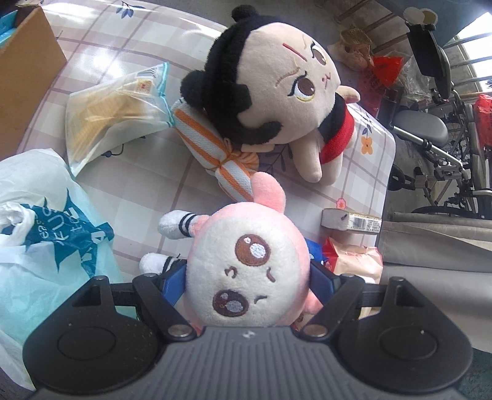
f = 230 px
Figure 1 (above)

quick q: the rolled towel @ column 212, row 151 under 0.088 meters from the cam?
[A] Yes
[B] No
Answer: B
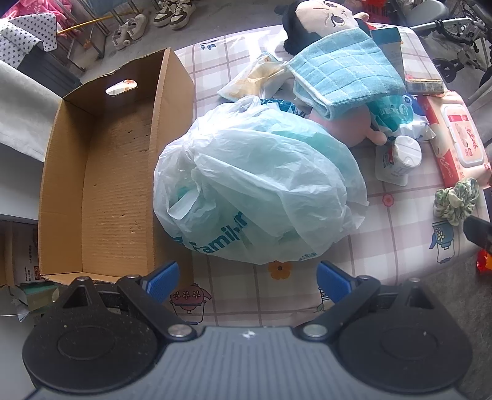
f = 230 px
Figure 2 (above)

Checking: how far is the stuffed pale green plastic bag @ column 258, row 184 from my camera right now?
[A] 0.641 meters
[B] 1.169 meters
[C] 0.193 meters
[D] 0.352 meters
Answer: C
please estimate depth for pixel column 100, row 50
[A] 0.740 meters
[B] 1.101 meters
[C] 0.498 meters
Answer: B
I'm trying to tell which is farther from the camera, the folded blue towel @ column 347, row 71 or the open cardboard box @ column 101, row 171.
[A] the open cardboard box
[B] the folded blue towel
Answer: A
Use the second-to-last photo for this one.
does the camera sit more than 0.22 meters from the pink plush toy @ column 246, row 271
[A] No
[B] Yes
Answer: A
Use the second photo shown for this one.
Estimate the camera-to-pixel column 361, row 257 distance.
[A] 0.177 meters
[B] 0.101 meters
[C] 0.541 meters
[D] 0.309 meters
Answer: D
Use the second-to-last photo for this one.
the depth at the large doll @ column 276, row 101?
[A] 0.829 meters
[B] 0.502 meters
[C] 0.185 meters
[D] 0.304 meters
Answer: C
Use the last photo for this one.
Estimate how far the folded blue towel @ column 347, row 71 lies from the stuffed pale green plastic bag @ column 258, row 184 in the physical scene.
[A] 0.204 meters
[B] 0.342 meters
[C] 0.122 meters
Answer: A
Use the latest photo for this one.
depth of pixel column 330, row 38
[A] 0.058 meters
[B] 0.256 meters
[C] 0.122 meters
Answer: B
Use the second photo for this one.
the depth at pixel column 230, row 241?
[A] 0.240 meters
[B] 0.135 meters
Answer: A
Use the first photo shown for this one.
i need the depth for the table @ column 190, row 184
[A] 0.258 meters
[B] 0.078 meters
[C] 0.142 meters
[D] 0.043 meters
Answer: A
